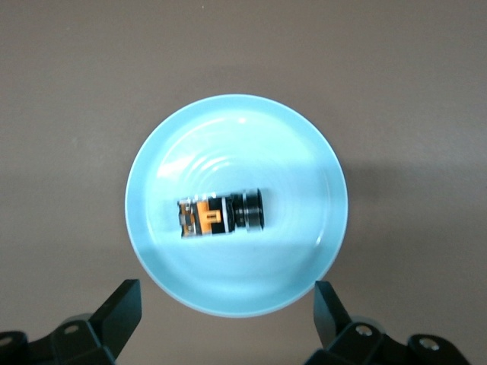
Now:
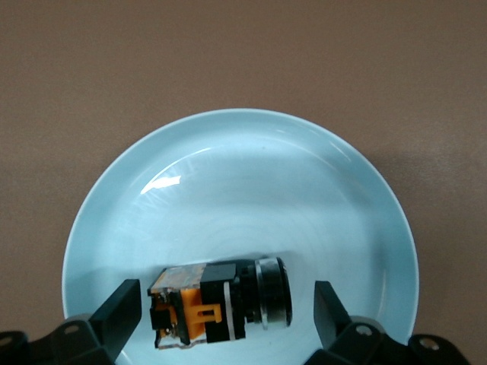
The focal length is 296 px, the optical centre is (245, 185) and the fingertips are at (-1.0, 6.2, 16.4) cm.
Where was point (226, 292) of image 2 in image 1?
[223, 203]
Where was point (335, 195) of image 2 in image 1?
[297, 150]
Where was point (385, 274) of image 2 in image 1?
[328, 200]
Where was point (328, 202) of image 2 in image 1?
[291, 155]
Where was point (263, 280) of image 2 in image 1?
[246, 200]
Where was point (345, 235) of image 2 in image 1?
[302, 175]
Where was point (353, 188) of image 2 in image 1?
[308, 145]
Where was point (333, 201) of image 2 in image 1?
[295, 154]
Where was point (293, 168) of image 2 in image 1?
[270, 133]
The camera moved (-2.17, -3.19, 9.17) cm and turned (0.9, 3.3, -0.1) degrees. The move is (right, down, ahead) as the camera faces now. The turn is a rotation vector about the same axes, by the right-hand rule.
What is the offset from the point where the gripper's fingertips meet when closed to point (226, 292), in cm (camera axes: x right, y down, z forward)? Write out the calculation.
In image 1: (223, 203)
Lens distortion: small
Corrected for the turn = (223, 203) rotated by (-0.9, -3.3, 0.1) degrees = (206, 208)
Disparity in y = 208 - 292 = -84 px
Pixels from centre = 208 - 185 = 23 px
Depth = (focal length * move down - pixels from centre * move ahead) / disparity = (296 * (-3.19) - 23 * 9.17) / (-84) = (-944.24 - 210.91) / (-84) = -1155.15 / (-84) = 13.8 cm
Right of the camera = (x - centre x) * depth / focal length = (226 - 245) * 13.8 / 296 = -0.9 cm
Down from the camera = (y - centre y) * depth / focal length = (292 - 185) * 13.8 / 296 = 5.0 cm
From the fingertips = (right, down, depth) - fingertips = (-0.9, 5.0, 13.8) - (-1.0, 6.2, 16.4) = (0.1, -1.2, -2.6) cm
Between the fingers? maybe
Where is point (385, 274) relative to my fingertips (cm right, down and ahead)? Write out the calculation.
In image 1: (328, 200)
Lens distortion: small
Corrected for the turn = (328, 200) rotated by (-0.9, -3.3, 0.1) degrees = (310, 205)
Disparity in x = 310 - 385 = -75 px
Pixels from centre = 310 - 245 = 65 px
Depth = (focal length * move right - pixels from centre * move ahead) / disparity = (296 * (-2.17) - 65 * 9.17) / (-75) = (-642.32 - 596.05) / (-75) = -1238.37 / (-75) = 16.5 cm
Right of the camera = (x - centre x) * depth / focal length = (385 - 245) * 16.5 / 296 = 7.8 cm
Down from the camera = (y - centre y) * depth / focal length = (274 - 185) * 16.5 / 296 = 5.0 cm
From the fingertips = (right, down, depth) - fingertips = (7.8, 5.0, 16.5) - (-1.0, 6.2, 16.4) = (8.8, -1.2, 0.1) cm
Between the fingers? no
